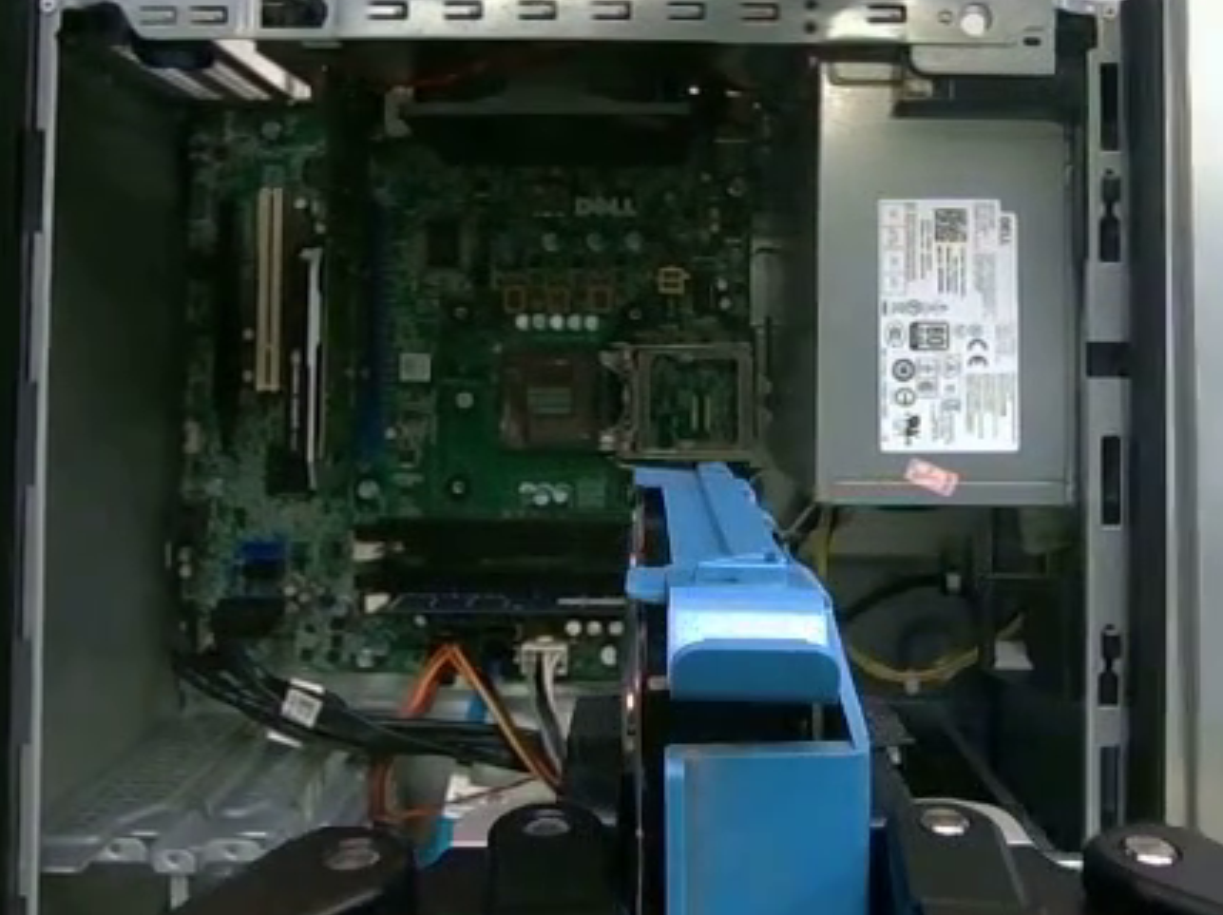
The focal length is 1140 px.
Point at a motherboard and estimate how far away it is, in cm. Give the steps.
Pixel: (446, 346)
Edges: (188, 383), (760, 407)
Size in pixels = sqrt((760 - 188)^2 + (407 - 383)^2) = 573 px
True size ≈ 24.4 cm
Distance = focal length * true size / size in pixels = 1140 * 24.4 / 573 = 48.5 cm
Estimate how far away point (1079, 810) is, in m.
0.34
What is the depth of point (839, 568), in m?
0.49
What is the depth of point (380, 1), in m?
0.33
